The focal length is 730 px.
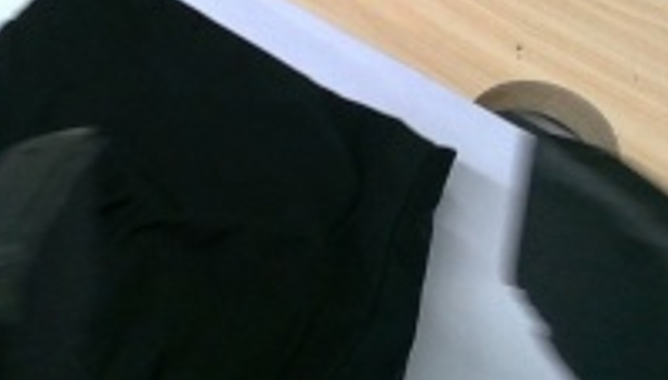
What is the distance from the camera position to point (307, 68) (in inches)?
9.11

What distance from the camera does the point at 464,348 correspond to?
0.194 m

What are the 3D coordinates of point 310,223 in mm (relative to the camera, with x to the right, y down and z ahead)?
(-7, 8, 192)

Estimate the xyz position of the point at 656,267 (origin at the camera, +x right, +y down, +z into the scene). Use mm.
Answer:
(31, 7, 76)

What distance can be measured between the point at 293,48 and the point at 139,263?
93 millimetres

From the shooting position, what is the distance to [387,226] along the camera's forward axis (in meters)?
0.182

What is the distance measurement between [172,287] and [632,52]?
18.4cm

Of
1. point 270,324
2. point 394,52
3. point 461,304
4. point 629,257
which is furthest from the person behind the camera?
point 394,52

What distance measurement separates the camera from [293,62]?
0.233m

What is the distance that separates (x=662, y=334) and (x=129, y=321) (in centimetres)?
12.7

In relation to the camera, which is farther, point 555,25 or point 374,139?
point 555,25

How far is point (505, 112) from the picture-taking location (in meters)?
0.262

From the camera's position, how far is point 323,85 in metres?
0.229

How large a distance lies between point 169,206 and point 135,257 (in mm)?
15

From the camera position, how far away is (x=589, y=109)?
0.842 ft

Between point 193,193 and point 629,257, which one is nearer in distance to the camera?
point 629,257

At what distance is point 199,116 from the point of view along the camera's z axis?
0.207 metres

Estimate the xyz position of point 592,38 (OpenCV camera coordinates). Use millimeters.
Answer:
(90, -54, 269)

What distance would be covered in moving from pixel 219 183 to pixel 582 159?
0.117 meters

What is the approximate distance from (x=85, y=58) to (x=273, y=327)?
0.341ft

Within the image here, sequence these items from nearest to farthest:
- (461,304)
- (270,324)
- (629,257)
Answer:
1. (629,257)
2. (270,324)
3. (461,304)

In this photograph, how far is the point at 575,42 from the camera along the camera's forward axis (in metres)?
0.269

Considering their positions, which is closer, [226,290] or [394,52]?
[226,290]
